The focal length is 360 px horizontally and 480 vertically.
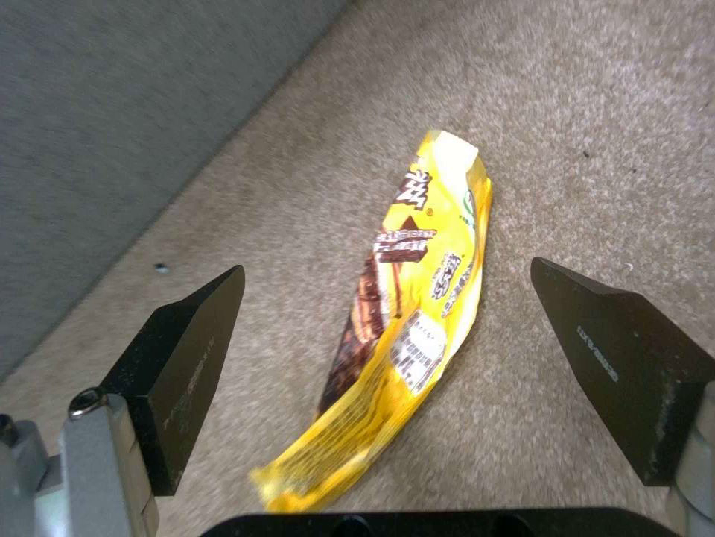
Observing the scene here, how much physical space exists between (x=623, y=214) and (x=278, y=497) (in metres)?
0.239

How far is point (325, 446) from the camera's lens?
17.4 centimetres

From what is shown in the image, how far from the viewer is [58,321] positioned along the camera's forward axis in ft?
0.998

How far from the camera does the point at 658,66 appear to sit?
253 millimetres

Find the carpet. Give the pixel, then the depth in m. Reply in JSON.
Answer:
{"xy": [596, 113], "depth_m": 0.254}

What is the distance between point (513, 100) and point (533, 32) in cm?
5.4

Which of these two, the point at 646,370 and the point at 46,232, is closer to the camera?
the point at 646,370

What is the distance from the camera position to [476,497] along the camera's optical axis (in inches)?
7.74

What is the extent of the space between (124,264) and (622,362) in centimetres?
34.9

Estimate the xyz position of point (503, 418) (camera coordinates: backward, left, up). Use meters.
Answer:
(-0.206, -0.084, -0.065)

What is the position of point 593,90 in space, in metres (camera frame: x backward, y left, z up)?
(-0.260, -0.171, 0.096)

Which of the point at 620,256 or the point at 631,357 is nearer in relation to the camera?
the point at 631,357

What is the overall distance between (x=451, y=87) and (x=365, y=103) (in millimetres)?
71

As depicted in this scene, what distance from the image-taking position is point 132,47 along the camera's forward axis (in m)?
0.235

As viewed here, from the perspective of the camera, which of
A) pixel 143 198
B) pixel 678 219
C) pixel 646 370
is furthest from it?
pixel 143 198

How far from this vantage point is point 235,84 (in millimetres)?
303

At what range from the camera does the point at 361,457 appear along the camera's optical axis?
190 mm

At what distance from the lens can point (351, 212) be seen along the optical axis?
27.5 cm
